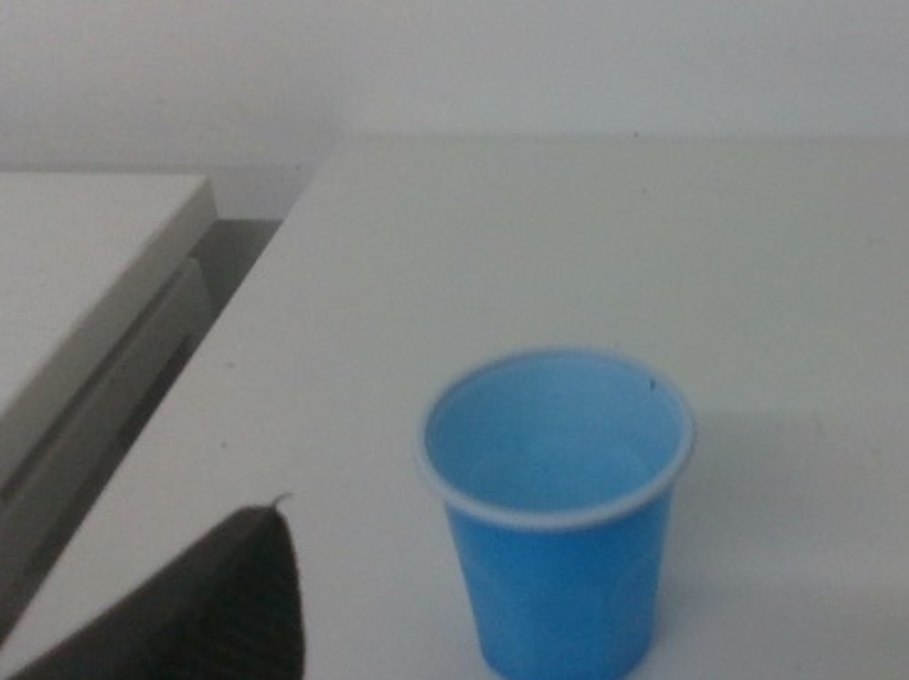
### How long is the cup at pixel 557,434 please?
about 91 mm

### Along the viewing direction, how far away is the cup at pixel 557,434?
about 308 mm

